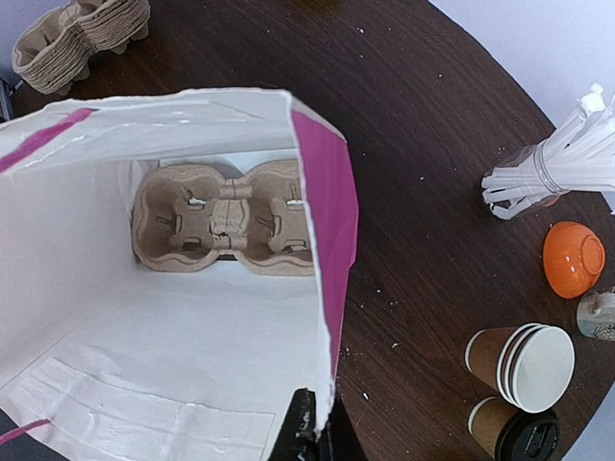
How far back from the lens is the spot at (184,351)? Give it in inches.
Around 6.9 inches.
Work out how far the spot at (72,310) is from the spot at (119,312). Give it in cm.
roughly 3.9 centimeters
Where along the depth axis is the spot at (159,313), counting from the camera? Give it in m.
Its depth is about 0.214 meters.
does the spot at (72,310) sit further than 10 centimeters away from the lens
Yep.
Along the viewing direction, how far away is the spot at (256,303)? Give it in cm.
Estimated at 23.3 centimeters.
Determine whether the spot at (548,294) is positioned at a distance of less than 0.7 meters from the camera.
Yep.
